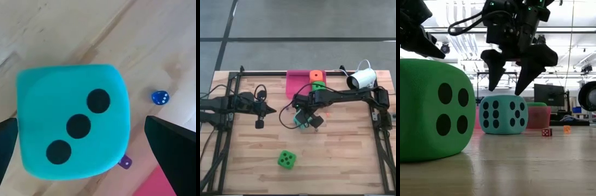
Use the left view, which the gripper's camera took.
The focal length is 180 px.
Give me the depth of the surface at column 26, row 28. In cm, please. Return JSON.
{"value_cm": 17.0}
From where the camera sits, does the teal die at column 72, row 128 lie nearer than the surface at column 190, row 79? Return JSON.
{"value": true}
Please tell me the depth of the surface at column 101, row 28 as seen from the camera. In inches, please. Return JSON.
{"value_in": 7.9}
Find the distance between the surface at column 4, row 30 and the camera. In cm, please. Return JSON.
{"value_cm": 16.2}
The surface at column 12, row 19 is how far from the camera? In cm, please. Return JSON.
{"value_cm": 16.4}
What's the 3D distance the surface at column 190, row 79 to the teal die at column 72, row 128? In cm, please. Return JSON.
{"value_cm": 19.8}
